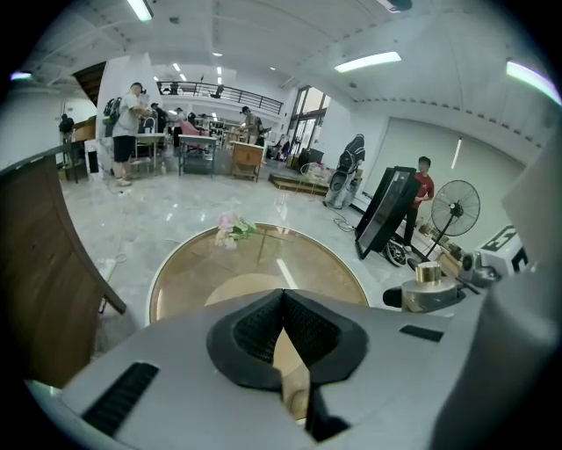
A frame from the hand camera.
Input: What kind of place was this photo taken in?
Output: It is a large indoor workspace with white walls and a shiny pale floor.
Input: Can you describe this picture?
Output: A gripper is held over a round table with pink and white flowers on it, while several people stand around a big bright room with desks and a large fan.
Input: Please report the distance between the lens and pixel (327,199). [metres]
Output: 2.82 m
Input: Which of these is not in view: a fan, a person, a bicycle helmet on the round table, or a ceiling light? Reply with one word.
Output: Helmet
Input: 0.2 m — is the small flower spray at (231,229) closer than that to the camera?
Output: nope
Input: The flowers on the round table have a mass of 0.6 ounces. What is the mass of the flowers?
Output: 0.6 ounces
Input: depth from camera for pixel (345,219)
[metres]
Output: 2.31 m
